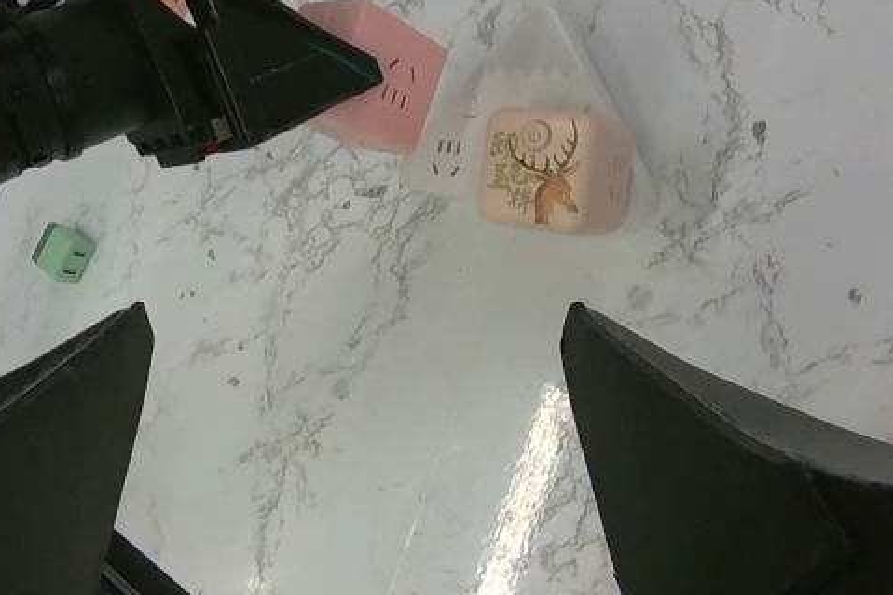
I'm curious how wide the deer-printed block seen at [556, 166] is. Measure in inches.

2.8 in

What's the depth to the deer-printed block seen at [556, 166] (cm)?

33.4 cm

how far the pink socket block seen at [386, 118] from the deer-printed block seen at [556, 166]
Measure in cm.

8.4 cm

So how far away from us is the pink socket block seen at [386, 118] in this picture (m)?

0.356 m

